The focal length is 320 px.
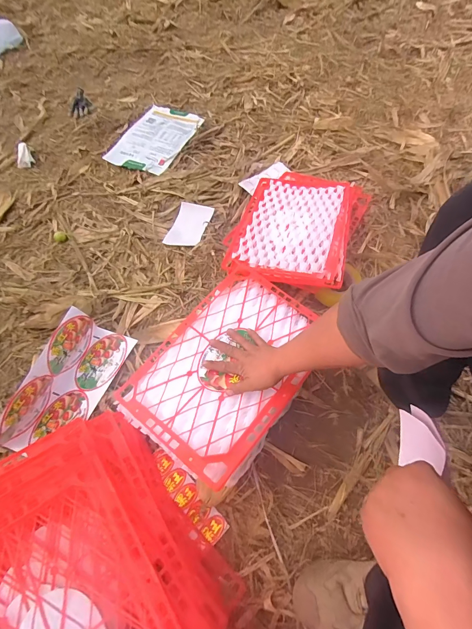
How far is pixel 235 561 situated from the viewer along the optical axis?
23.09 inches

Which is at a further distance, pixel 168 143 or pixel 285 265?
pixel 168 143

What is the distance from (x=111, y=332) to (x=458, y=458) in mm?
879

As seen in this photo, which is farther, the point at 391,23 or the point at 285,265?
the point at 391,23

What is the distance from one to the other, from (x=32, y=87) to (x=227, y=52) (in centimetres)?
91.4

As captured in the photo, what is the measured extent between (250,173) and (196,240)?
343mm

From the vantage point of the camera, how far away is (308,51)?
148.8cm

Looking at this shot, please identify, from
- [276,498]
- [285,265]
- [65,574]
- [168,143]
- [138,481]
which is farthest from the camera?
[168,143]

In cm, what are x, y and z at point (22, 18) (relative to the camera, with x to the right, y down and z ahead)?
(-118.1, -164.4, 180.6)

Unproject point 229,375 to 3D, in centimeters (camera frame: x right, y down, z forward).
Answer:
(-1.2, 12.5, 64.7)

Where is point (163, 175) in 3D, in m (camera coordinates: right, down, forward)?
(-0.266, -0.512, 1.183)

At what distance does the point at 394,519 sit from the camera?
0.823ft

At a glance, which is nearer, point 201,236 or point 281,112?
point 201,236

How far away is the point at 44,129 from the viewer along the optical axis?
1.310 meters

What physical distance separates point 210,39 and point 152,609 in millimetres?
2153

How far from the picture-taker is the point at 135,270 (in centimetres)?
97.5

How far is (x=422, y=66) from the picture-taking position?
1.392 meters

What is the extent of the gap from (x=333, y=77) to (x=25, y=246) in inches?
56.26

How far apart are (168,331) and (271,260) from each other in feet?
1.073

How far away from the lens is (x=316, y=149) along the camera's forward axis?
46.17 inches

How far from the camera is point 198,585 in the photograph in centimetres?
50.6

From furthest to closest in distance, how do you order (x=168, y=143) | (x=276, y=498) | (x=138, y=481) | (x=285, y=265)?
(x=168, y=143) → (x=285, y=265) → (x=276, y=498) → (x=138, y=481)

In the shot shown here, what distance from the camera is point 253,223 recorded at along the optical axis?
2.999ft
